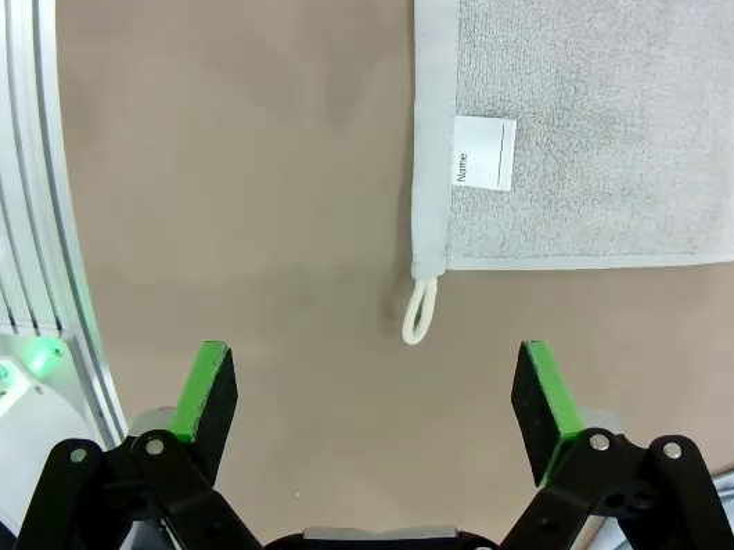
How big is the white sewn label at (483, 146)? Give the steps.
Actual size ≈ 3.1 cm
Endpoints: (480, 188), (485, 119)
Apparent size = √((485 - 480)² + (188 - 119)²) = 69 px
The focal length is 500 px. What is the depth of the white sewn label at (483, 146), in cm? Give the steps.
Distance from the camera = focal length × actual size / apparent size = 500 × 3.1 / 69 = 22.5 cm
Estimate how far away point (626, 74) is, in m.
0.201
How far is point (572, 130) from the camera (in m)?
0.212
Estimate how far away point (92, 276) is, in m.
0.235
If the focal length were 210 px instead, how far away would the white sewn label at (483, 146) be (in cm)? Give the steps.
Distance from the camera = focal length × actual size / apparent size = 210 × 3.1 / 69 = 9.4 cm
